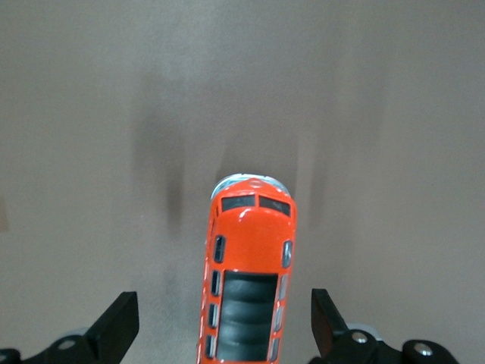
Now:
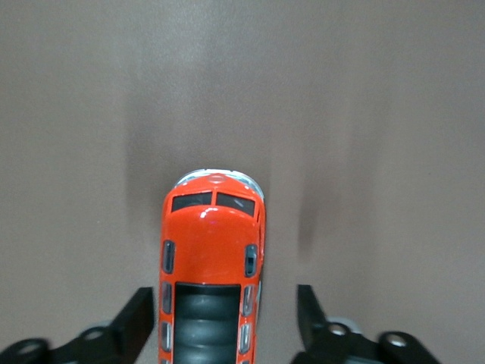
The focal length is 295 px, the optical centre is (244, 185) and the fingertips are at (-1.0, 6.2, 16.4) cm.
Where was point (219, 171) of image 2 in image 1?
[254, 175]
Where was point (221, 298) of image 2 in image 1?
[261, 284]
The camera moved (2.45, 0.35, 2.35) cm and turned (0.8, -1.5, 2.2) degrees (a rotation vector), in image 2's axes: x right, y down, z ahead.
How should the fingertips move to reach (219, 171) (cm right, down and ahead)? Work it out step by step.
Match in image 1: (254, 175)
Lens distortion: small
Corrected for the turn = (254, 175) rotated by (-0.8, 1.5, -2.2) degrees = (261, 179)
Parallax in x = 261 - 219 = 42 px
Pixels from centre = 261 - 244 = 17 px
Depth = (focal length * move right - pixels from centre * move ahead) / parallax = (295 * 2.45 - 17 * 2.35) / 42 = (722.75 - 39.95) / 42 = 682.8 / 42 = 16.3 cm
Right of the camera = (x - centre x) * depth / focal length = (219 - 244) * 16.3 / 295 = -1.4 cm
Down from the camera = (y - centre y) * depth / focal length = (171 - 185) * 16.3 / 295 = -0.8 cm
From the fingertips = (right, down, depth) - fingertips = (-1.4, -0.8, 16.3) - (-1.0, 6.2, 16.4) = (-0.4, -7.0, -0.1) cm
Is that point where the fingertips would close? no
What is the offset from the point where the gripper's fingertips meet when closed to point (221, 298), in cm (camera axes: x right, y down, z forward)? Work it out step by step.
Match in image 1: (261, 284)
Lens distortion: small
Corrected for the turn = (261, 284) rotated by (-0.8, 1.5, -2.2) degrees = (273, 288)
Parallax in x = 273 - 221 = 52 px
Pixels from centre = 273 - 244 = 29 px
Depth = (focal length * move right - pixels from centre * move ahead) / parallax = (295 * 2.45 - 29 * 2.35) / 52 = (722.75 - 68.15) / 52 = 654.6 / 52 = 12.6 cm
Right of the camera = (x - centre x) * depth / focal length = (221 - 244) * 12.6 / 295 = -1.0 cm
Down from the camera = (y - centre y) * depth / focal length = (298 - 185) * 12.6 / 295 = 4.8 cm
From the fingertips = (right, down, depth) - fingertips = (-1.0, 4.8, 12.6) - (-1.0, 6.2, 16.4) = (0.0, -1.4, -3.8) cm
Is that point where the fingertips would close? maybe
